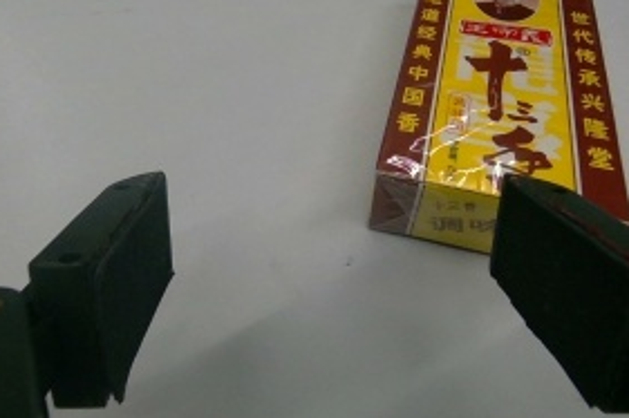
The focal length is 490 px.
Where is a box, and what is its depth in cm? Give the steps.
Position in the image: (502, 108)
Edges: (395, 95), (611, 120)
Apparent size = √((611 - 395)² + (120 - 95)²) = 217 px
True size ≈ 5.7 cm
Depth = focal length · true size / apparent size = 490 · 5.7 / 217 = 12.9 cm
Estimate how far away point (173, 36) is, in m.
0.199
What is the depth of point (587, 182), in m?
0.116
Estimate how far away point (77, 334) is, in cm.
6.6
